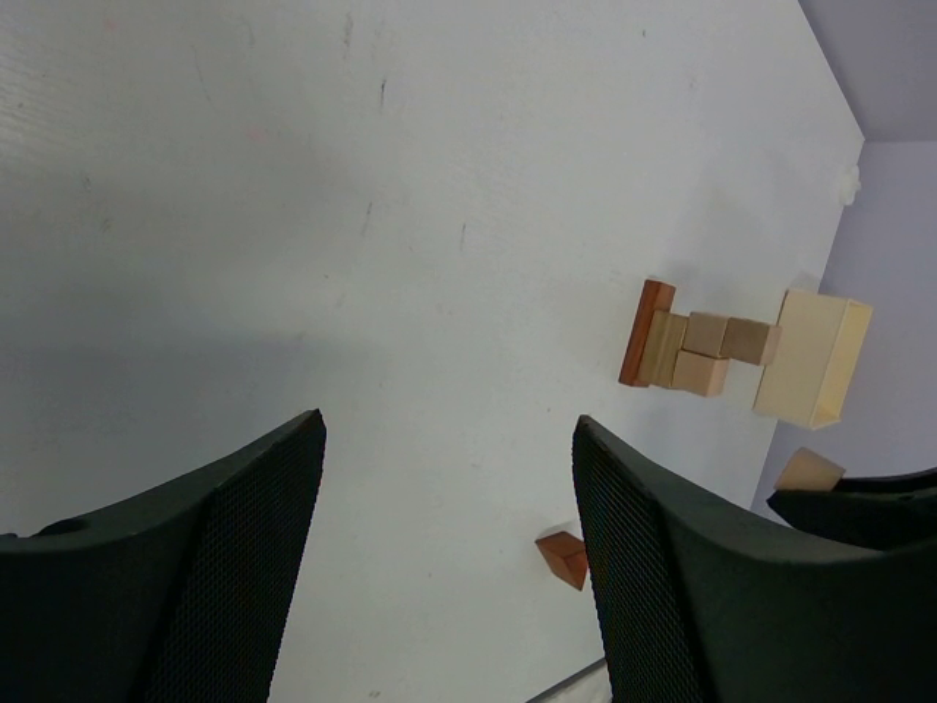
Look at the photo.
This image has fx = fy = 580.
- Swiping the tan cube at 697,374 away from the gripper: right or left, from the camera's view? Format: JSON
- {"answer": "right"}
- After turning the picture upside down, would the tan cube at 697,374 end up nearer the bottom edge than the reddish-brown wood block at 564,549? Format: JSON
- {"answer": "yes"}
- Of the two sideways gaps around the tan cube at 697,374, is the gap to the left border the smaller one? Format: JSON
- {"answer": "no"}
